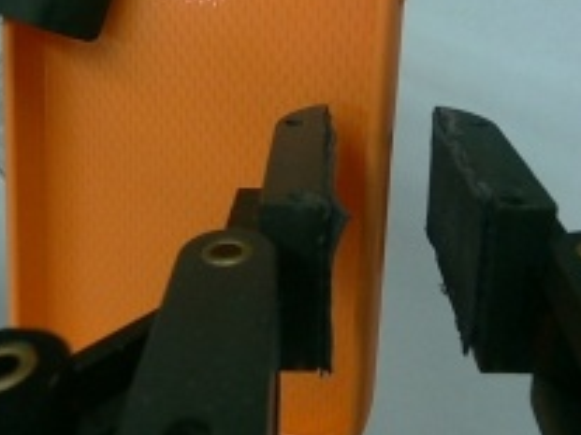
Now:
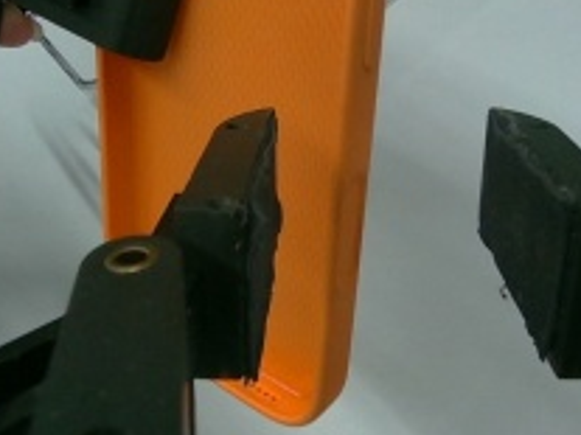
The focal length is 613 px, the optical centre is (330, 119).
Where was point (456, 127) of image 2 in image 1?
hidden
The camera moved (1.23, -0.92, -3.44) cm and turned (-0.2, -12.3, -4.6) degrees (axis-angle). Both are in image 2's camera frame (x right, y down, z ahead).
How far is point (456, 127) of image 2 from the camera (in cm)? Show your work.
Same point in image 1: hidden, so can't triangulate
Depth ≈ 29.0 cm
